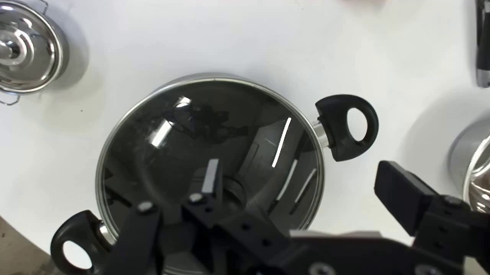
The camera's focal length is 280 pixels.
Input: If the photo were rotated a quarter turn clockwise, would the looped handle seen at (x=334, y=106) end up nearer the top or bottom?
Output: bottom
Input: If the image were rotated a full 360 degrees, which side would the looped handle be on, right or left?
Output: right
